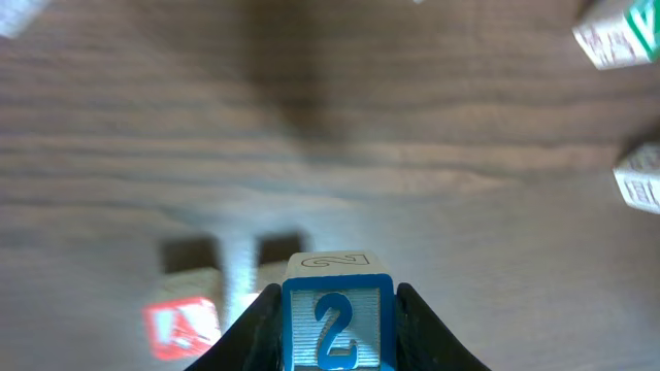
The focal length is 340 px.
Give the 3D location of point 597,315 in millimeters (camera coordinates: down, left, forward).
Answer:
(95, -194, 243)

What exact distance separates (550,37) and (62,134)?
266mm

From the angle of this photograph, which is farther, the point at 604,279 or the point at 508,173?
the point at 604,279

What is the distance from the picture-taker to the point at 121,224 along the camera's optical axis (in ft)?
0.57

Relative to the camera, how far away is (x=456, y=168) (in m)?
0.20

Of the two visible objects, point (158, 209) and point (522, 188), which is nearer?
point (158, 209)

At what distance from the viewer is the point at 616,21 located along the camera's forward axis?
170 millimetres

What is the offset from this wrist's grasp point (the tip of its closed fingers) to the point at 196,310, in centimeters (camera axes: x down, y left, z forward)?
(2.5, 6.3, 6.2)

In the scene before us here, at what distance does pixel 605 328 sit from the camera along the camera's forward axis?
0.25 metres

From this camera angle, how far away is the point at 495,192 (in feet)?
0.68

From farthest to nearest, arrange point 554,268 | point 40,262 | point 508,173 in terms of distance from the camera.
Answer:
point 554,268
point 508,173
point 40,262

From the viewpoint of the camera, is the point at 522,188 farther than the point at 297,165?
Yes

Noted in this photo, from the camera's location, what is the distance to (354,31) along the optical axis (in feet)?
0.57

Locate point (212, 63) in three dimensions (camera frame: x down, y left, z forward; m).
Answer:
(-0.061, 0.059, 0.165)

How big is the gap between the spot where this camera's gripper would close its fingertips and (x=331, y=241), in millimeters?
100

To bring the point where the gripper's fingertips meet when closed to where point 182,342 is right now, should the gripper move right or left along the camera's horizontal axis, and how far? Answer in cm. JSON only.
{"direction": "left", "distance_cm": 7.1}

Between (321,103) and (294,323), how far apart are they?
0.12 metres

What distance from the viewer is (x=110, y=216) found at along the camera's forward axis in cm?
17.1

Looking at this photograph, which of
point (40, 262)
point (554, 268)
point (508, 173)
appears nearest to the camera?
point (40, 262)

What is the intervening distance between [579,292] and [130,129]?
0.990 feet

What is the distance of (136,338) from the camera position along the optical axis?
0.19 metres

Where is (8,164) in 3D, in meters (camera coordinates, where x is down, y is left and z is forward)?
(-0.010, 0.154, 0.158)

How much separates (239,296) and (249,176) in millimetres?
70

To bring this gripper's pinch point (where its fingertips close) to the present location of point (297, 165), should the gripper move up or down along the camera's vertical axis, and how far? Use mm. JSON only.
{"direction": "up", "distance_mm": 45}

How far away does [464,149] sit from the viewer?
198mm

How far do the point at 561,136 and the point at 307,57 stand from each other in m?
0.16
